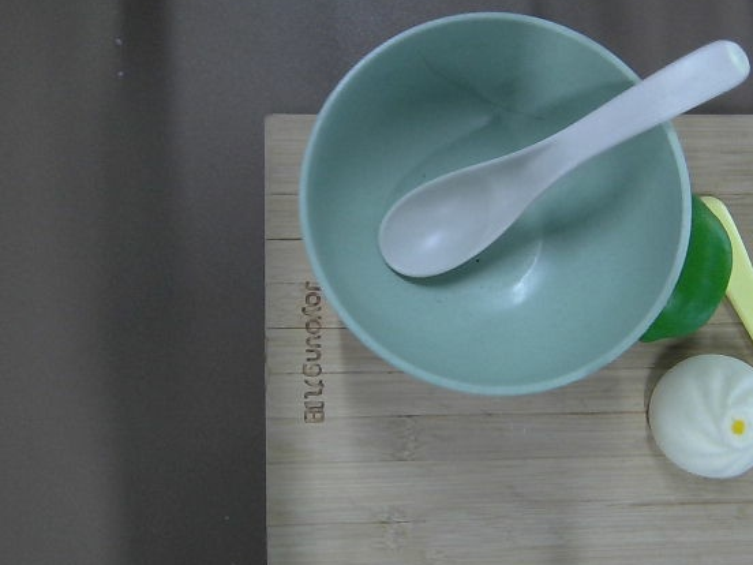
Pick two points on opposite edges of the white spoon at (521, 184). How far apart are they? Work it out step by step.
True size ~ 14.9 cm
Edge pixels: (382, 254), (748, 71)
Size in the image = sqrt((748 - 382)**2 + (254 - 71)**2) = 409 px
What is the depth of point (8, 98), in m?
0.323
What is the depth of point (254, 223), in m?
0.327
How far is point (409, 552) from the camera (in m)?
0.320
